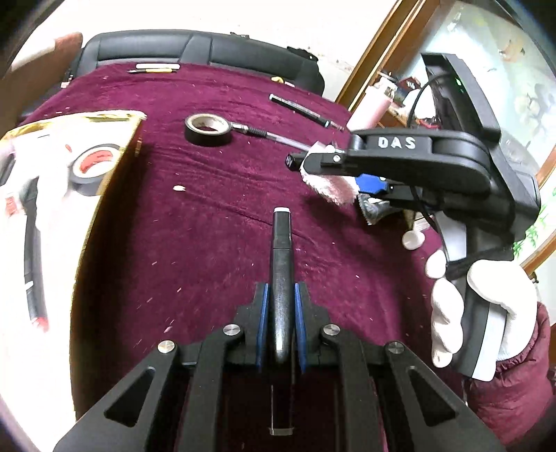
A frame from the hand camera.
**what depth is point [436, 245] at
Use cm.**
30.5 cm, roughly.

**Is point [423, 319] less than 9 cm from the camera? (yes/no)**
no

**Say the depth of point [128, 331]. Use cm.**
9.4 cm.

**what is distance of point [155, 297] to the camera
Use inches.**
The depth is 4.5 in.

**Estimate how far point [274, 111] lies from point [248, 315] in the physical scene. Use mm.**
Roughly 389 mm in a straight line.

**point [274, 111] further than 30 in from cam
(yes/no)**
no

